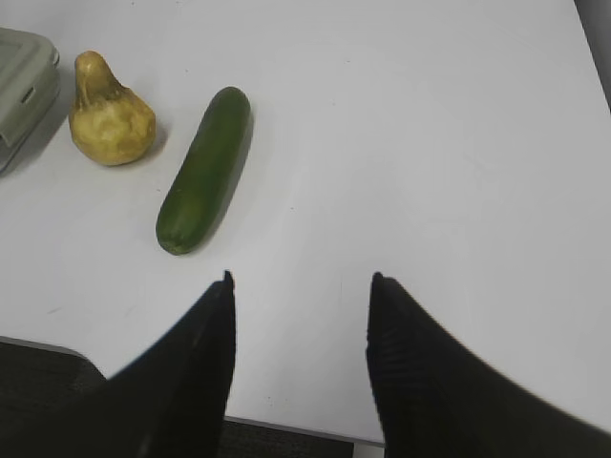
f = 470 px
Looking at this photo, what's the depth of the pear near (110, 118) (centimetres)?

Roughly 36.7 centimetres.

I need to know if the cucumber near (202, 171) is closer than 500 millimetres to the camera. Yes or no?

Yes.

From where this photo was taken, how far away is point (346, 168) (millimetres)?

Roughly 432 millimetres.

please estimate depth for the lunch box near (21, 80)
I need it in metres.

Roughly 0.376 metres.

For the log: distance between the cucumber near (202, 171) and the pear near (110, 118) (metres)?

Roughly 0.083 metres.

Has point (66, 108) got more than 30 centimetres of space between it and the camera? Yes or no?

Yes.

